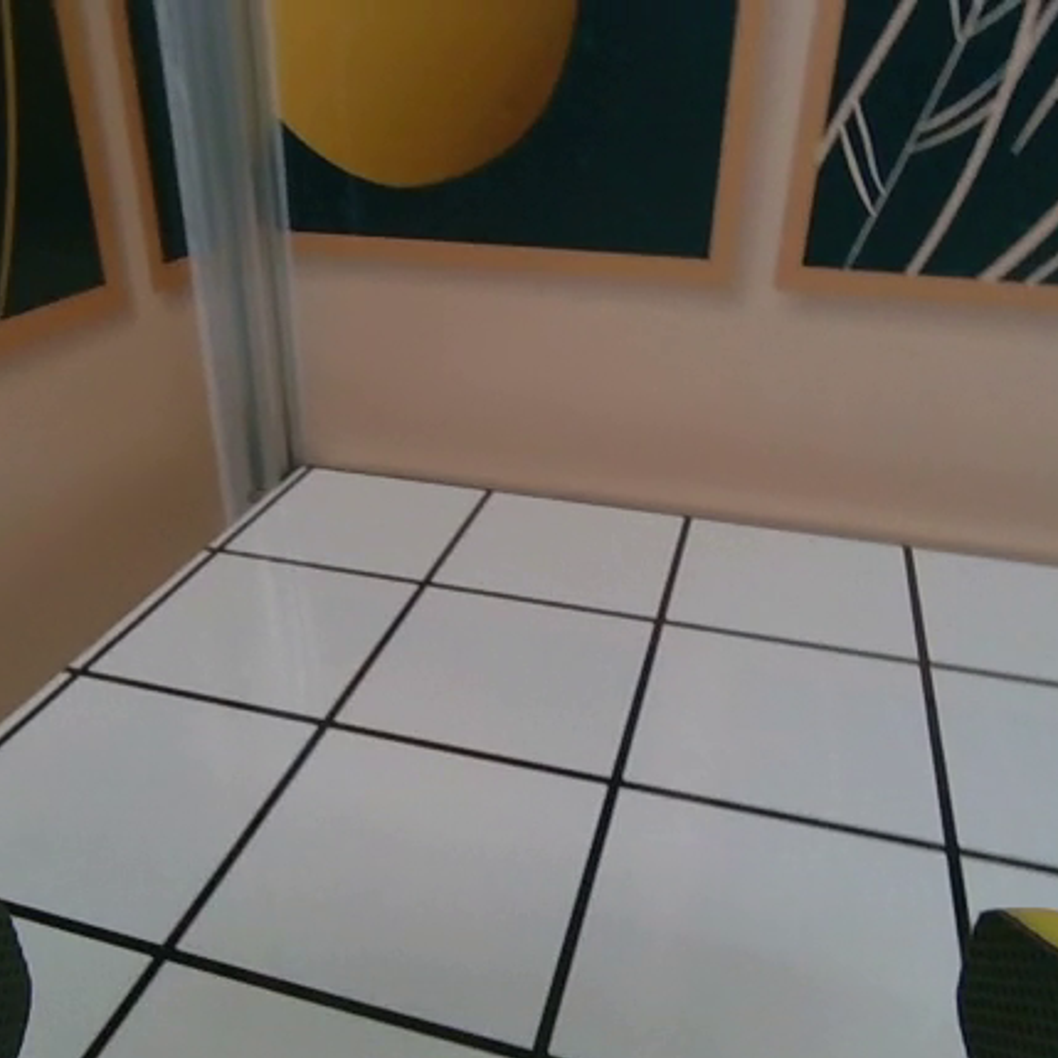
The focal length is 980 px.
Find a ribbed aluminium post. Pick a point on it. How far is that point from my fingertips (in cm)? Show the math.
Where the fingertips would meet: at (493, 952), depth: about 9.4 cm
Ribbed aluminium post: at (240, 247), depth: about 49.1 cm
Forward = object depth - fingertip depth = 49.1 - 9.4 = 39.7 cm
Right of the fingertips: about -12.2 cm
Down from the fingertips: about -21.1 cm
Distance = sqrt(forward^2 + right^2 + down^2) = sqrt(39.7^2 + (-12.2)^2 + (-21.1)^2) = 46.6 cm
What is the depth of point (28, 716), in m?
0.337
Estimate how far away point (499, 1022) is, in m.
0.234
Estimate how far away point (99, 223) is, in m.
0.419
